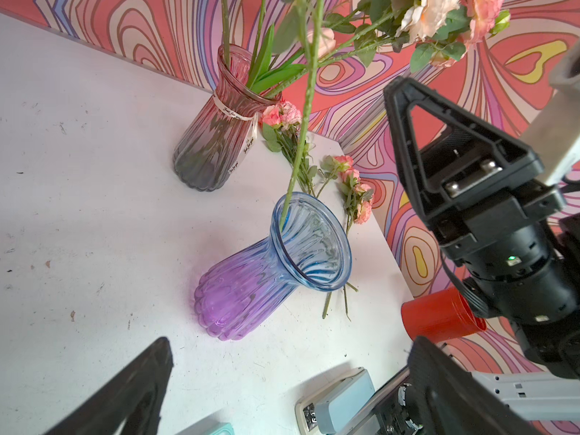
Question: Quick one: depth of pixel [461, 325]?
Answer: 55.6 centimeters

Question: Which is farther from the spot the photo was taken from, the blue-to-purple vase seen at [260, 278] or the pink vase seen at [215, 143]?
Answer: the pink vase

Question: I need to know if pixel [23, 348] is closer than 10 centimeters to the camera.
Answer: no

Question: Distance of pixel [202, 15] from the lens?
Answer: 51.4 centimeters

